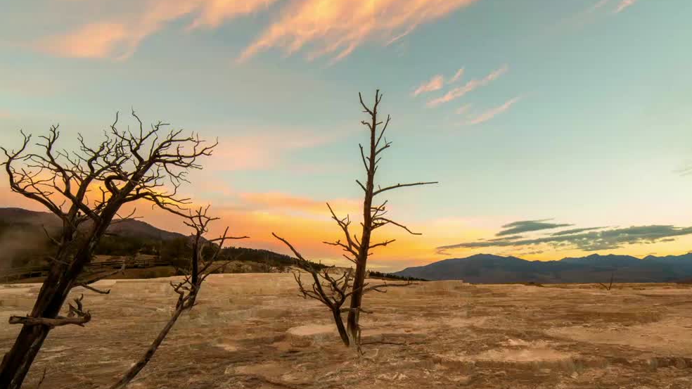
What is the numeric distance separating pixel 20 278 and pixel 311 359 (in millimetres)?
33398

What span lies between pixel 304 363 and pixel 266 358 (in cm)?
100

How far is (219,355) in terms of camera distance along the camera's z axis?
9134mm

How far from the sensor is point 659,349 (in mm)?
8402

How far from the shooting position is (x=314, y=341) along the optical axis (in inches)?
411

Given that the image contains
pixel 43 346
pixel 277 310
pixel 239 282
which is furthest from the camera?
pixel 239 282

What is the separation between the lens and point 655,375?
22.8ft

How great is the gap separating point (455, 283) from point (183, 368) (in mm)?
22746

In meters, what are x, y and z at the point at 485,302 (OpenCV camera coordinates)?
(6.59, 5.12, 18.93)

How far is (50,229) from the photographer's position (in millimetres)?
5631

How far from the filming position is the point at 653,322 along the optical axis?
12092mm

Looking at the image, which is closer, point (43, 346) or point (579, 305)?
point (43, 346)

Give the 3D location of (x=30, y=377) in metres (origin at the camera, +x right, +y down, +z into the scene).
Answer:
(-5.74, 3.35, 7.55)

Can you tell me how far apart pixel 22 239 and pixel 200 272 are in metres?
59.4

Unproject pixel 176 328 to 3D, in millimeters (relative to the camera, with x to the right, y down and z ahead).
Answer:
(-5224, 4171, 12694)

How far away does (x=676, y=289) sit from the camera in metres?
27.6

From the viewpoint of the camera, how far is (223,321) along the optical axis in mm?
13911

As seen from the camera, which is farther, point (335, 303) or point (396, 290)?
point (396, 290)

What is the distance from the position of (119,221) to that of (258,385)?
11.9ft

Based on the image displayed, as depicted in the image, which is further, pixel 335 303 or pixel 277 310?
pixel 277 310

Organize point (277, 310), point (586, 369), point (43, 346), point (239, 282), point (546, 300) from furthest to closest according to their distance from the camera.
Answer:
point (239, 282) → point (546, 300) → point (277, 310) → point (43, 346) → point (586, 369)

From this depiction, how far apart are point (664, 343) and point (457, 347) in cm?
464

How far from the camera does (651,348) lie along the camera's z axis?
27.9 feet
